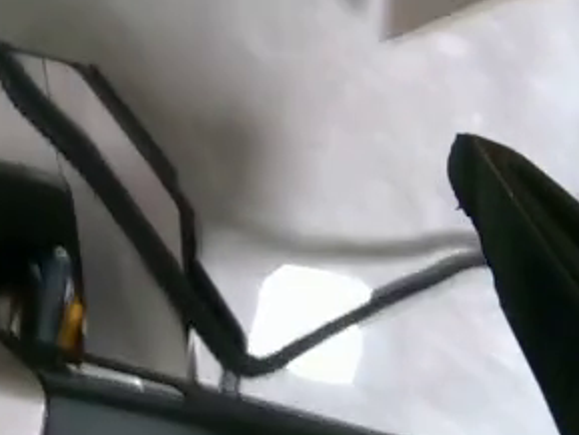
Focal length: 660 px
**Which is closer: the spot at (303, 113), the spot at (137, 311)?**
spot at (137, 311)

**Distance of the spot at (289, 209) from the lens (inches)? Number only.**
30.8

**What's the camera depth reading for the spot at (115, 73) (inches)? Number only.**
28.2

